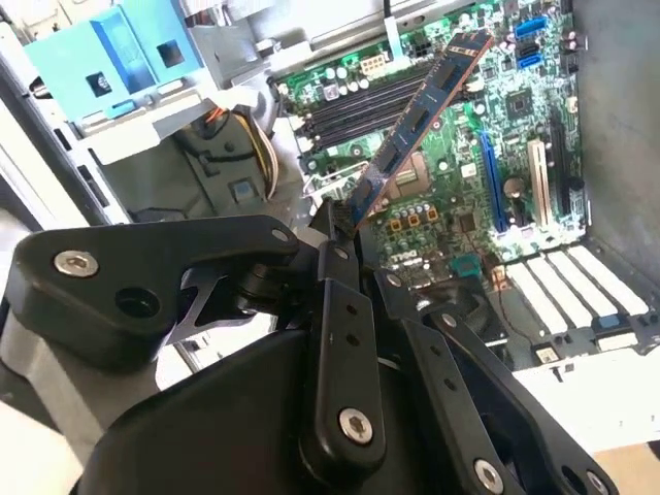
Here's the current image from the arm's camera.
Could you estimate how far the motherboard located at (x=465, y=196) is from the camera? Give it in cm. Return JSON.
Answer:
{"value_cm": 39.4}
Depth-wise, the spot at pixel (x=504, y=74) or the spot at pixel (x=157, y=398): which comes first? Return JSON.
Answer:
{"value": "spot at pixel (x=157, y=398)"}
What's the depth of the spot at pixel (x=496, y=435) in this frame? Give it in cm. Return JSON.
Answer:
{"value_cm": 9.2}
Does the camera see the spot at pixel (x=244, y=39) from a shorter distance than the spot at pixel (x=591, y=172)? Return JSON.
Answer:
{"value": true}
